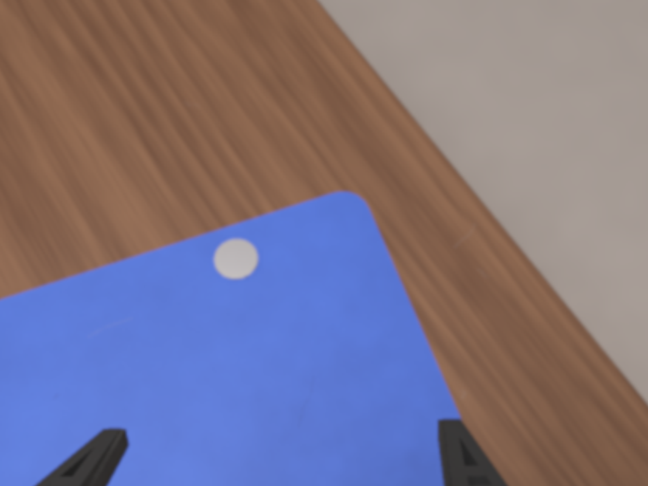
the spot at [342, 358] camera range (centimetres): 34.9
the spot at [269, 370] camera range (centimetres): 34.7
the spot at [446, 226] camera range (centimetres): 38.0
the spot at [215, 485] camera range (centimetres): 32.5
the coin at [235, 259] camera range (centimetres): 36.8
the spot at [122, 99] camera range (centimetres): 40.9
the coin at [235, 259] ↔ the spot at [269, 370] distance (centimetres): 6.4
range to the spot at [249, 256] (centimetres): 36.9
